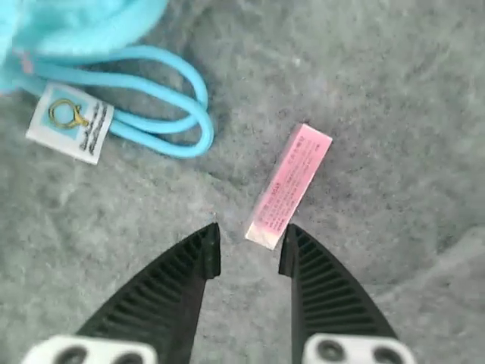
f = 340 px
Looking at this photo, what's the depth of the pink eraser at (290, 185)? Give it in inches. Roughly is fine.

approx. 6in

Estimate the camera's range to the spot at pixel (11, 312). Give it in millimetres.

approx. 186mm

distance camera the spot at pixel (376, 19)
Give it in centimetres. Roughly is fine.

approx. 15cm

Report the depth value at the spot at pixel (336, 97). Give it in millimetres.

approx. 161mm

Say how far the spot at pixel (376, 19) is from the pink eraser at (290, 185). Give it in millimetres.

approx. 83mm

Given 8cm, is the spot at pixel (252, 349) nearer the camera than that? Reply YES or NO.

NO

